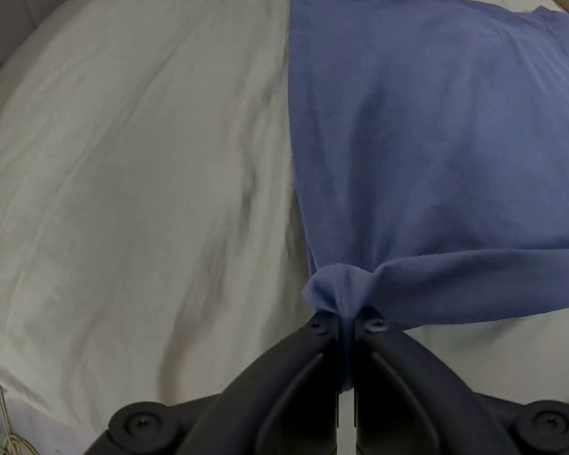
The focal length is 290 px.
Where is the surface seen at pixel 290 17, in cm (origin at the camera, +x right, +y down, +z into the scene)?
(-0.5, -25.5, 29.0)

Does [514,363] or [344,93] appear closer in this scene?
[514,363]

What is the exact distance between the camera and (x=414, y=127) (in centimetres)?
20.7

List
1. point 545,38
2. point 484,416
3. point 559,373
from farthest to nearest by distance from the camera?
point 545,38 > point 559,373 > point 484,416

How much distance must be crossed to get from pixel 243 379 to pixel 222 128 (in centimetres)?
20.4

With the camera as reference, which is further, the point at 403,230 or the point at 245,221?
the point at 245,221

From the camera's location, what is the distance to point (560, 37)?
0.859ft

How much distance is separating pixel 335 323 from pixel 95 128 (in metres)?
0.293

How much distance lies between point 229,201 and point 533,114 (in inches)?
12.29

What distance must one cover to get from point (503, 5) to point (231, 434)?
0.696m

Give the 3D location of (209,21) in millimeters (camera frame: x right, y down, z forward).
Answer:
(-112, -258, 302)

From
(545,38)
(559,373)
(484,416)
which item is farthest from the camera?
(545,38)

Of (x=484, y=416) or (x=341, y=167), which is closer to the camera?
(x=484, y=416)

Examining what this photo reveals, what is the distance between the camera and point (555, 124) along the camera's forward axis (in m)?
0.197

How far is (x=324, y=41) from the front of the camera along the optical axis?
264 millimetres

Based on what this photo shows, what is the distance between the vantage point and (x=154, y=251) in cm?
19.8

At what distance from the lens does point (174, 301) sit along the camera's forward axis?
0.185 m

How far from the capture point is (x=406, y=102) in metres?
0.218

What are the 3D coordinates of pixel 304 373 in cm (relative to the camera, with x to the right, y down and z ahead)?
(0.4, 4.1, 7.4)

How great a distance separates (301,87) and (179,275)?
7.37 inches

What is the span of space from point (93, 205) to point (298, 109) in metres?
0.196

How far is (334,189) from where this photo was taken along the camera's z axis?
19.4 centimetres

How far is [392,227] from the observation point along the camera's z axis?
0.178 m
